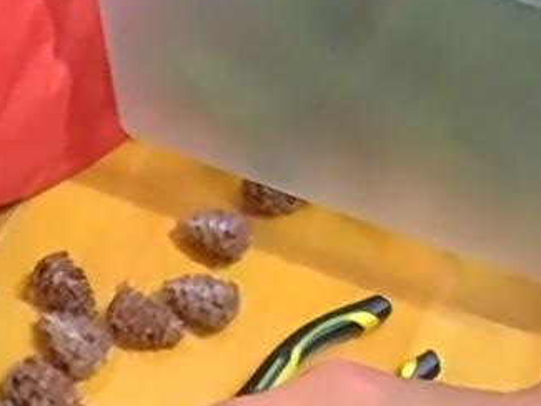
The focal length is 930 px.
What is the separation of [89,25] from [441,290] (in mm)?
206

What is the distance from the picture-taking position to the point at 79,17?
0.422 meters

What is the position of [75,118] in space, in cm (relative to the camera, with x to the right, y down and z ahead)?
(-9.5, -4.1, 44.9)

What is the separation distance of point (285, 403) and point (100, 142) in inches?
10.34

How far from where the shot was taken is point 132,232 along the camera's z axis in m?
0.469

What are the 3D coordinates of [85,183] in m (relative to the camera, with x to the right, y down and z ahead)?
(-0.097, -0.010, 0.484)

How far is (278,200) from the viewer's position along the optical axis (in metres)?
0.452

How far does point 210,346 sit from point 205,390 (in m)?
0.021

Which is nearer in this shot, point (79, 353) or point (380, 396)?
point (380, 396)

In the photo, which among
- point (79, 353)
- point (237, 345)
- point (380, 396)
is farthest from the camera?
point (237, 345)

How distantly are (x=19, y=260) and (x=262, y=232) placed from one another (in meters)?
0.123

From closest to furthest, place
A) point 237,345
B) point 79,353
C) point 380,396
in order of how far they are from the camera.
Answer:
point 380,396 < point 79,353 < point 237,345

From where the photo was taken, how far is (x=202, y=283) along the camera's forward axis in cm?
42.2

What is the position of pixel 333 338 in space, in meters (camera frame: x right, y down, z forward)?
(0.029, 0.062, 0.424)

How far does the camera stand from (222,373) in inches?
17.30

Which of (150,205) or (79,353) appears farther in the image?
(150,205)

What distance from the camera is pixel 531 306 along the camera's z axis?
42.7cm

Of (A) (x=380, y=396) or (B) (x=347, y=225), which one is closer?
(A) (x=380, y=396)

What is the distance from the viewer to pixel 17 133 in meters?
0.410

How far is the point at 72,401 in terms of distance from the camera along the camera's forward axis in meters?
0.401

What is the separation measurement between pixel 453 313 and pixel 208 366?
0.119 m

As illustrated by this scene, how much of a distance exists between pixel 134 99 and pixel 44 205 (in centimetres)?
8.1

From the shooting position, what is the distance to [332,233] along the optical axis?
444mm
